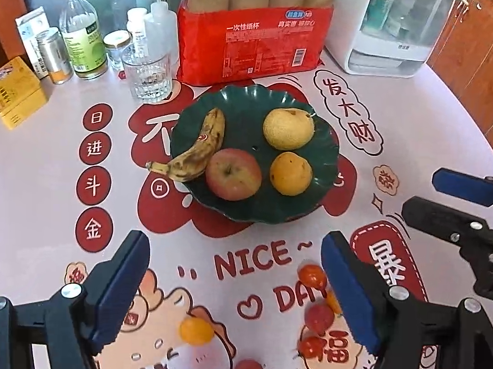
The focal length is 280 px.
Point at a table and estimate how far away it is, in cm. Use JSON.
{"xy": [20, 201], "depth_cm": 33.2}
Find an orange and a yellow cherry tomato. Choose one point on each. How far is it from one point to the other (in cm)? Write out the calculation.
Orange: at (291, 173), depth ≈ 33.2 cm
Yellow cherry tomato: at (196, 330), depth ≈ 24.7 cm
Offset in the image plane ≈ 19.1 cm
Depth offset = 33.2 - 24.7 = 8.5 cm
Straight-line distance = sqrt(offset in the image plane^2 + depth offset^2) = sqrt(19.1^2 + 8.5^2) = 20.9 cm
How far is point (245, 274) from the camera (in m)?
0.310
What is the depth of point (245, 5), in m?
0.374
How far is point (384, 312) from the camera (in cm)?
6.4
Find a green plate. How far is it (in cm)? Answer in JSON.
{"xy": [327, 146], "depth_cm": 40.0}
